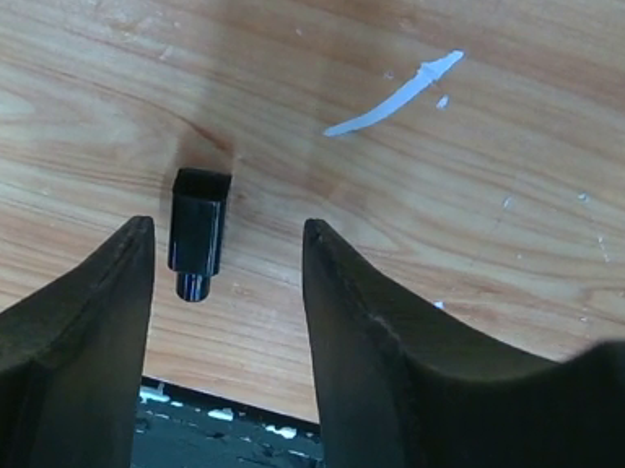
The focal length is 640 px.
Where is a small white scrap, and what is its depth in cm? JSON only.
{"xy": [430, 70], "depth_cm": 13.4}
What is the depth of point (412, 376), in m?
0.06
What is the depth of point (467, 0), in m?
0.13
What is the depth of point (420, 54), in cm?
13.3
